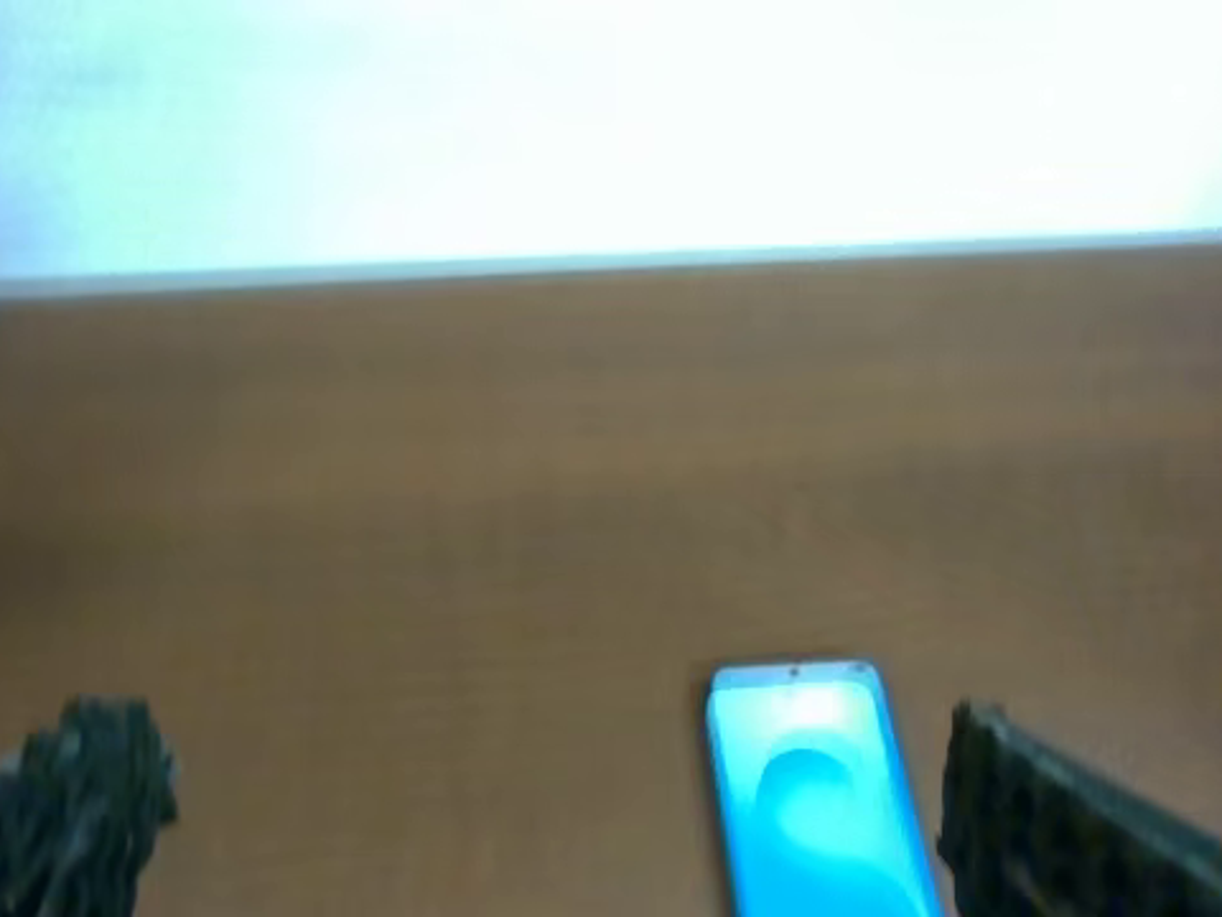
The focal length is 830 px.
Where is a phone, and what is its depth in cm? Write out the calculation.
Position in the image: (826, 841)
Endpoints: (722, 808), (906, 780)
Apparent span = √((906 - 722)² + (808 - 780)²) = 186 px
True span ≈ 7.4 cm
Depth = focal length · true span / apparent span = 830 · 7.4 / 186 = 33.0 cm
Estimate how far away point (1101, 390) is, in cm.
43.7
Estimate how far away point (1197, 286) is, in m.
0.482
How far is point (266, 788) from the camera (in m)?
0.312
